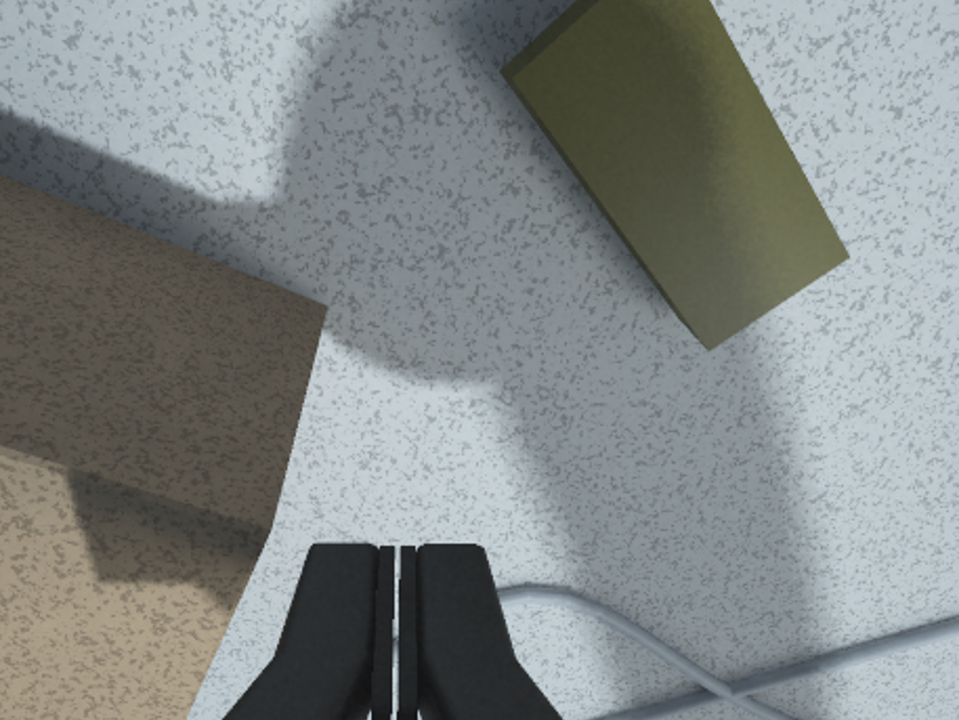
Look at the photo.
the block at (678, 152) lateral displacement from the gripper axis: 5.5 cm to the right
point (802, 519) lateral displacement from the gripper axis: 12.4 cm to the right
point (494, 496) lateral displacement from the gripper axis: 2.7 cm to the right
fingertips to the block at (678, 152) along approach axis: 6.7 cm
